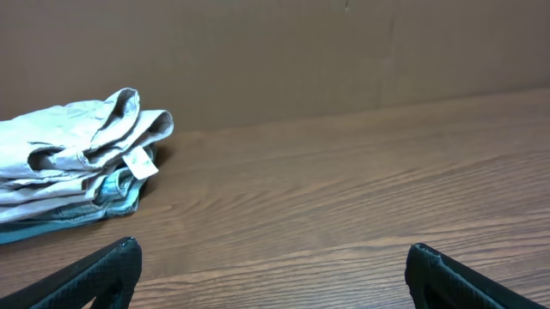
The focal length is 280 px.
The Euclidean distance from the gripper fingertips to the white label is 14.4 inches.
